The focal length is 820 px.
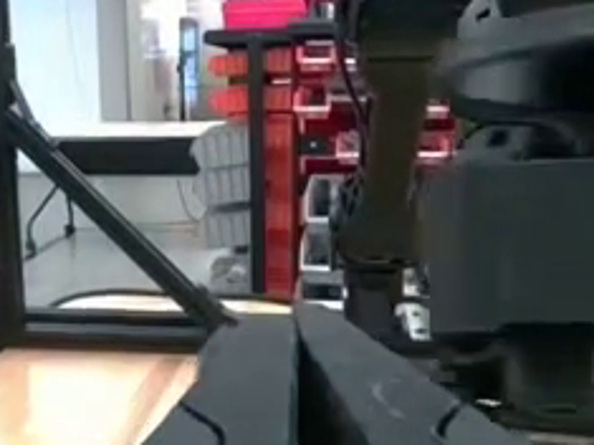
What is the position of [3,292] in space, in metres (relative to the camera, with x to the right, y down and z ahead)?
(-0.287, 0.068, 0.778)

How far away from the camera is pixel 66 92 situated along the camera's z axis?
15.785ft

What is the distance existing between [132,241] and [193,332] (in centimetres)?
10.5

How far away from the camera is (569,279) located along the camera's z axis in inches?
7.10

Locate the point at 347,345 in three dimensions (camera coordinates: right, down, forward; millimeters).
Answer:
(5, 14, 93)

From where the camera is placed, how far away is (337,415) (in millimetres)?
81

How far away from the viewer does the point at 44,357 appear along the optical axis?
0.761 metres

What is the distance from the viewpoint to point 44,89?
4796 mm

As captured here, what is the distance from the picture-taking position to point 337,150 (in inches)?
102.22

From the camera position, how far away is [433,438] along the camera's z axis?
0.071 meters

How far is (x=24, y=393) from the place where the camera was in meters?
0.681

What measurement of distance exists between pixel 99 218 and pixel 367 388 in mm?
724

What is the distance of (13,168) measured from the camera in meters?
0.771

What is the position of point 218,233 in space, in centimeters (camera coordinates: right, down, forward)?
(-29.0, 4.0, 297.2)
